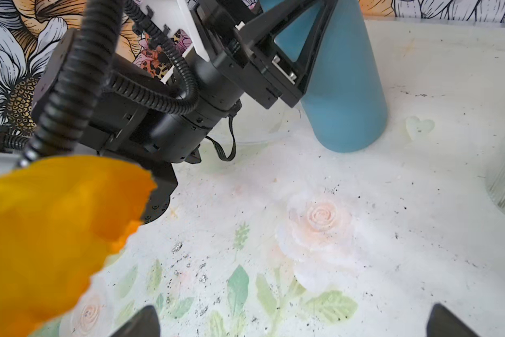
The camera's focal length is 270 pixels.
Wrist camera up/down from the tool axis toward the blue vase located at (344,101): up
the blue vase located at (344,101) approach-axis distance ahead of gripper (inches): 8.9
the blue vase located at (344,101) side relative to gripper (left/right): right
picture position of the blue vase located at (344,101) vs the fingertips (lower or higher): higher
